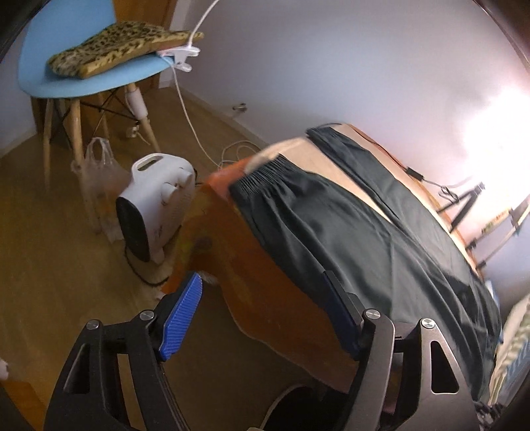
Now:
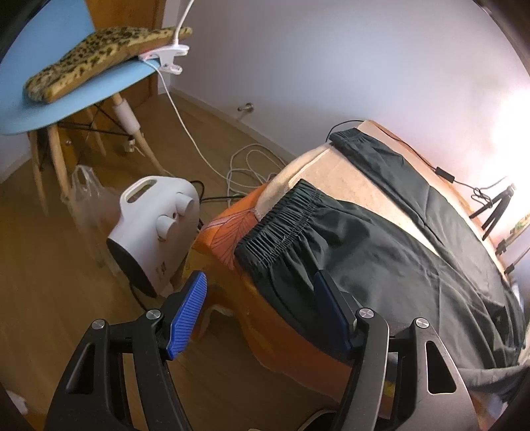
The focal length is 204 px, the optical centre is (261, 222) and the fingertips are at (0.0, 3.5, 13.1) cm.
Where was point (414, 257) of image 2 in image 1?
[366, 217]
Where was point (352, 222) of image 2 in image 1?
[313, 182]
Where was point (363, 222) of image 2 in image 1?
[322, 184]
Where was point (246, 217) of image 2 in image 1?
[238, 172]
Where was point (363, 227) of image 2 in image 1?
[322, 187]
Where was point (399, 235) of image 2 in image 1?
[353, 199]
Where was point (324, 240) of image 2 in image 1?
[290, 190]
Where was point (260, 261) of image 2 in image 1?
[245, 193]
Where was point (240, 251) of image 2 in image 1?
[233, 187]
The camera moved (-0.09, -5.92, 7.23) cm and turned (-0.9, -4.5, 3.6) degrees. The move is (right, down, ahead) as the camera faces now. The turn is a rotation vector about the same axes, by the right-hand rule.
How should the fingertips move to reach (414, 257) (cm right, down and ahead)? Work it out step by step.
Same point in image 1: (366, 217)
Lens distortion: too large to triangulate
Depth ≈ 17.7 cm
Right of the camera ≈ 17.1 cm
Down from the camera ≈ 3.9 cm
From the fingertips = (right, down, depth) − fingertips = (17.1, 3.9, 17.7) − (0.0, 3.5, 13.1) = (17.1, 0.4, 4.6) cm
Would closing now pinch that exact spot? no
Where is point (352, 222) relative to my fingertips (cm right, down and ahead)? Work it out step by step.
Same point in image 1: (313, 182)
Lens distortion: small
With the camera's turn undone = (313, 182) rotated by (0.9, 4.5, -3.6) degrees = (328, 174)
Disparity in y = 174 − 222 = -48 px
Pixels from centre = 174 − 222 = -48 px
Depth = (focal length × move down − pixels from centre × move ahead) ÷ disparity = (204 × (-5.92) − (-48) × 7.23) ÷ (-48) = (-1207.68 − (-347.04)) ÷ (-48) = -860.64 ÷ (-48) = 17.9 cm
Right of the camera ≈ 8.6 cm
Down from the camera ≈ 0.0 cm
From the fingertips = (right, down, depth) − fingertips = (8.6, 0.0, 17.9) − (0.0, 3.5, 13.1) = (8.6, -3.5, 4.8) cm
Would closing now pinch that exact spot? no
